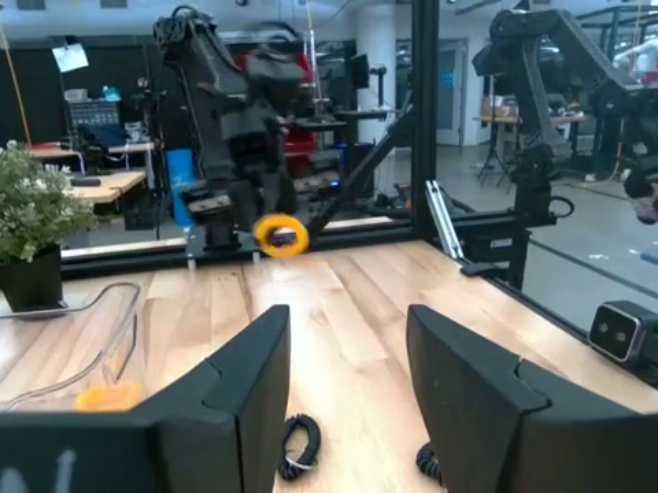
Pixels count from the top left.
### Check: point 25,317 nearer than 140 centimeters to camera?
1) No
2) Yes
2

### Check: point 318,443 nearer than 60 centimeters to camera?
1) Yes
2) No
1

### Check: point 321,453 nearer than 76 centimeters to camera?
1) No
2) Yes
2

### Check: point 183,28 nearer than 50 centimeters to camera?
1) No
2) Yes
1

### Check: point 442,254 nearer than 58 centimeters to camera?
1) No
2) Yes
1

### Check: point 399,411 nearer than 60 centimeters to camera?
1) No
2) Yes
2

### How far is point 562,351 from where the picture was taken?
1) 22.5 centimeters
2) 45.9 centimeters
2

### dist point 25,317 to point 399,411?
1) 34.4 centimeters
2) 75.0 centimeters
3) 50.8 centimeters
3

